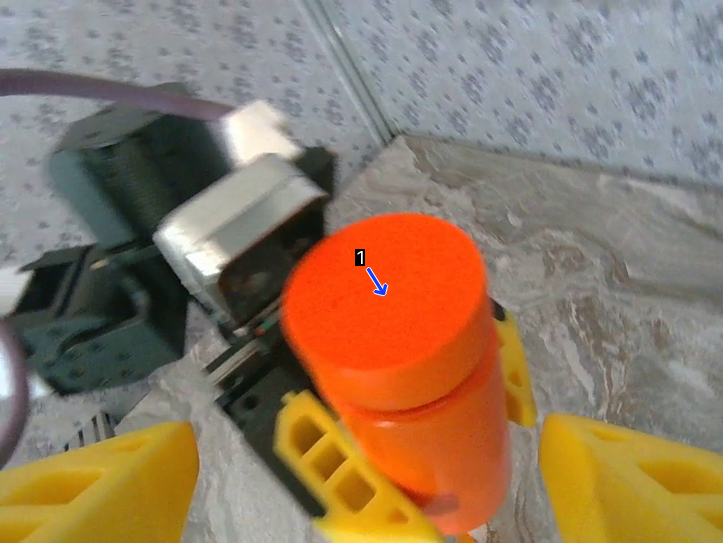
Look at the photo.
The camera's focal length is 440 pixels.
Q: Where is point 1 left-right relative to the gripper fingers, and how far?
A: right: 0.004 meters
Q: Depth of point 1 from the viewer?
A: about 0.099 meters
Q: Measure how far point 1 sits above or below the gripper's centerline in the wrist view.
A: up: 0.025 meters
